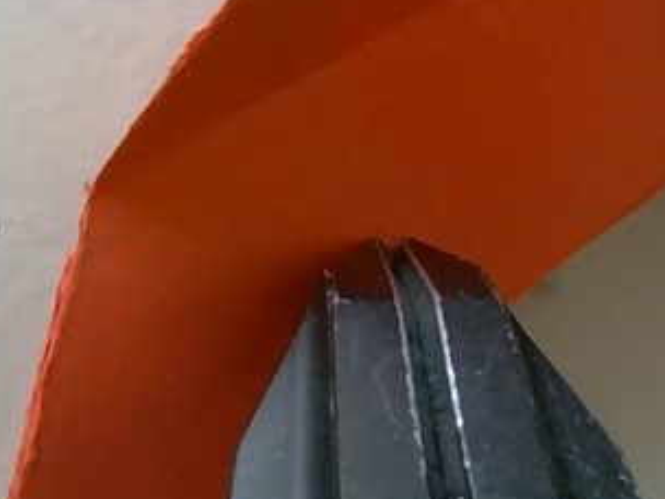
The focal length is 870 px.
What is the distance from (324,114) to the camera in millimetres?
97

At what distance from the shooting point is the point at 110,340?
91mm

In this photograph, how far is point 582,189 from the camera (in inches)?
4.83

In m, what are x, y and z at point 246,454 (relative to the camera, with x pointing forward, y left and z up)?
(0.068, 0.007, -0.016)

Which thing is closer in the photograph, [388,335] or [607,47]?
[388,335]

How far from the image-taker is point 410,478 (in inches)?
2.43

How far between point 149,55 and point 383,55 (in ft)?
0.145

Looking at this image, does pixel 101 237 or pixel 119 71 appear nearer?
pixel 101 237

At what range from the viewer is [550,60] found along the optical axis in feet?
0.370

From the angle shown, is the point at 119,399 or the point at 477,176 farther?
the point at 477,176

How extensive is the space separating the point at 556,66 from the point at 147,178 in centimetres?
5.6

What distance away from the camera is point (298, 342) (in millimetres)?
78

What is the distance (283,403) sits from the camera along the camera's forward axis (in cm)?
7.0

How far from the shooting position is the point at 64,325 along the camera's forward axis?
91 mm

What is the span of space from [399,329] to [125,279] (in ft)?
0.109

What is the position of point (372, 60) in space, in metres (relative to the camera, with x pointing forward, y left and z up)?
(0.099, -0.005, 0.022)

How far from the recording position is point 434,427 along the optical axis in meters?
0.066

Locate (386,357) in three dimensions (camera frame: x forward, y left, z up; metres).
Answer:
(0.071, -0.004, -0.009)

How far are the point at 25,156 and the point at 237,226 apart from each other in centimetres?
3.9

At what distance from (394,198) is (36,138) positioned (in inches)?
2.00

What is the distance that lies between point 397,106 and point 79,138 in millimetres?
46
